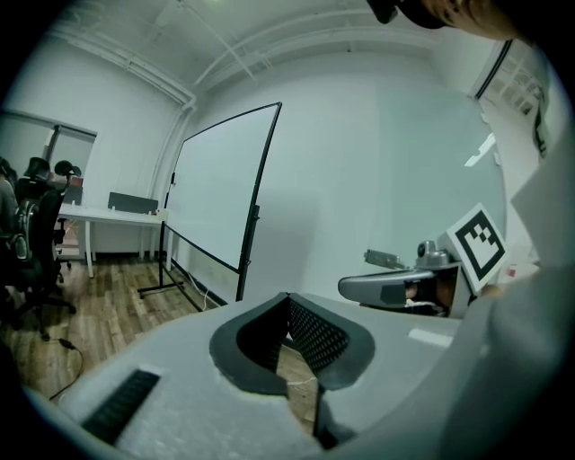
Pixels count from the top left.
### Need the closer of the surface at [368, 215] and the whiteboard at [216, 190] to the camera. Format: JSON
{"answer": "whiteboard at [216, 190]"}

